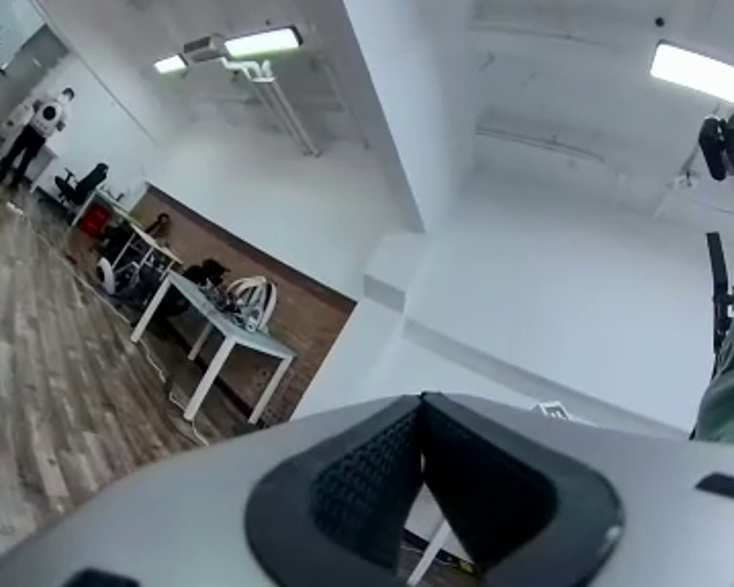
Q: What's the depth to the distant white desk at 230,334 (m)?
A: 2.19
Q: Judge whether pixel 485,358 lies more than 1.1 meters away from the camera. (yes/no)
A: Yes
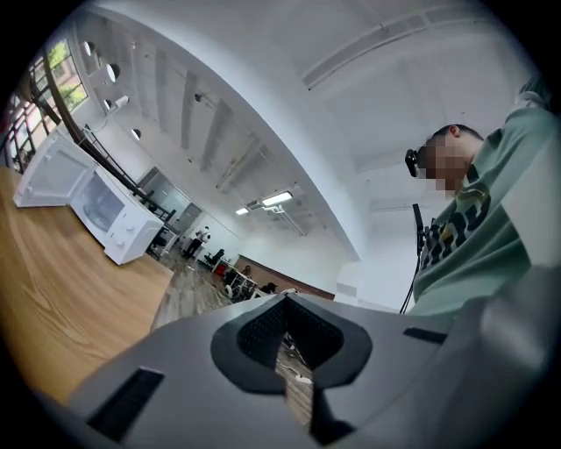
Q: What's the depth to pixel 236,233 (m)?
A: 6.27
Q: Judge whether pixel 206,298 lies more than 1 meter away from the camera. (yes/no)
A: Yes
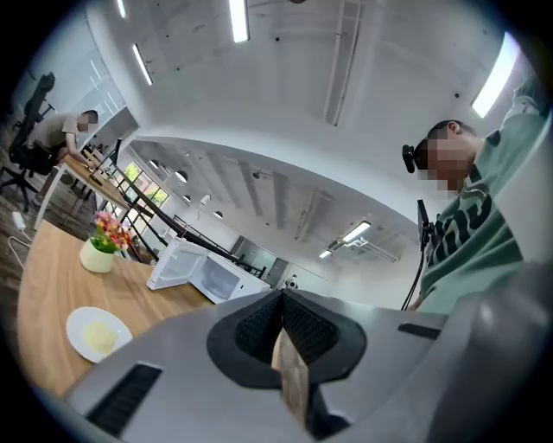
Q: What's the depth to pixel 320,211 (m)?
A: 4.06
Q: Judge whether pixel 193,238 lies more than 0.7 meters away from the camera. (yes/no)
A: Yes
